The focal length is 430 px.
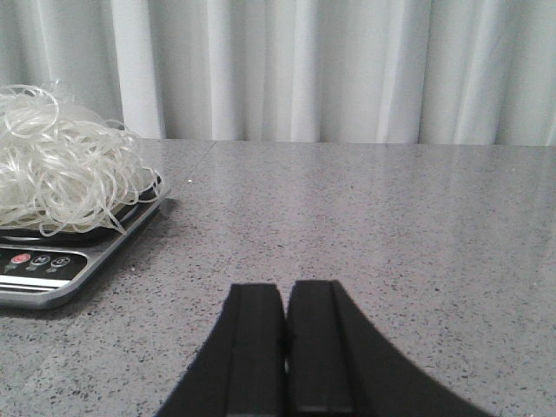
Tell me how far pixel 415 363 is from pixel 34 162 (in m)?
0.302

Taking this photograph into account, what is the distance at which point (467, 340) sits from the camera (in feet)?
0.845

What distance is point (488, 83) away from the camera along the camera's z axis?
2.137 feet

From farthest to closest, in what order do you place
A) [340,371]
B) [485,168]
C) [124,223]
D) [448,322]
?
[485,168] → [124,223] → [448,322] → [340,371]

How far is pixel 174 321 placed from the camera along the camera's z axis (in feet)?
0.892

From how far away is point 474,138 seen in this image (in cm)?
68.7

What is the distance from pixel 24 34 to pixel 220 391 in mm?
806

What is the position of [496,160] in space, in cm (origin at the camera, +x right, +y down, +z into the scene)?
(31.4, -5.4, 61.2)

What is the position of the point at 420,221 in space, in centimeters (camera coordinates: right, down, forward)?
(14.1, 2.2, 41.6)

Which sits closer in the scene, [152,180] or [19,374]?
[19,374]

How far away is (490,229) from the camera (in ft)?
1.309

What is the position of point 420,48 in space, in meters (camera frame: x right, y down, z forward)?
(0.219, -0.228, 0.653)

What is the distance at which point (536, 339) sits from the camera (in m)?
0.259

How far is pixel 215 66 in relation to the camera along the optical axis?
66.7 cm

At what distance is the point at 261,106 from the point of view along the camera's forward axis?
0.718 m

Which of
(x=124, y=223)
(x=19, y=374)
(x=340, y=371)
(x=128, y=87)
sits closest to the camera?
(x=340, y=371)

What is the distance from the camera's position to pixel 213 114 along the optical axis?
0.698m

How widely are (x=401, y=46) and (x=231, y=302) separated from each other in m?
0.637

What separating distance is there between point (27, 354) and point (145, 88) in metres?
0.518

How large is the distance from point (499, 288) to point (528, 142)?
48.2cm

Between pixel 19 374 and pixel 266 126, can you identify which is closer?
pixel 19 374

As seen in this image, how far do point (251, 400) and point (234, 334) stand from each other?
0.018m

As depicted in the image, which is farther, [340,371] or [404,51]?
[404,51]
